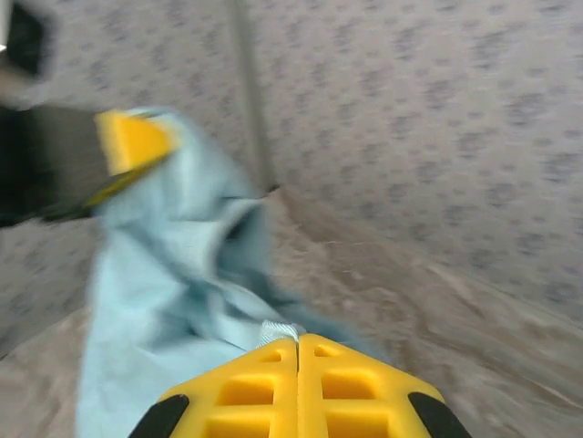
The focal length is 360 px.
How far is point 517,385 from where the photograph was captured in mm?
463

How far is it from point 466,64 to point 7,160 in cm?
50.5

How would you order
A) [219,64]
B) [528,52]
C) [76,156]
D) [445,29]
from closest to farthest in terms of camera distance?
[76,156], [528,52], [445,29], [219,64]

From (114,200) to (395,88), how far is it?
1.584 ft

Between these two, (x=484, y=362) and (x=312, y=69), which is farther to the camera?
(x=312, y=69)

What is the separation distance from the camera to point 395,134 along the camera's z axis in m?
0.604

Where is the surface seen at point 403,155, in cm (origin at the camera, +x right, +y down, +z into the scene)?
(19.1, -11.0, 61.4)

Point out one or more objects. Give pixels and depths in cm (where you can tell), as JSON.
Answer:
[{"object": "shirt", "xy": [173, 301], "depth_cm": 20.3}, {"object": "pale hem", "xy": [278, 333]}]

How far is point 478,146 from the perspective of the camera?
0.510 meters

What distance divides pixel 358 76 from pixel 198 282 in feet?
1.680

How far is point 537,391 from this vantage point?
0.454 meters

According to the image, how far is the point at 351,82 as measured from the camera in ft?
2.024

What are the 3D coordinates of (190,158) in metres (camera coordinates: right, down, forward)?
(-0.060, -0.036, 0.208)

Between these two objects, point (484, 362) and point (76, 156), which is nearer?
point (76, 156)

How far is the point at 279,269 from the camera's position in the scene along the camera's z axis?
682mm

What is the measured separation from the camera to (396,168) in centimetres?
63.7

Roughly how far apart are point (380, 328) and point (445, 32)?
1.415ft

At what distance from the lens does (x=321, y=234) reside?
0.752 metres
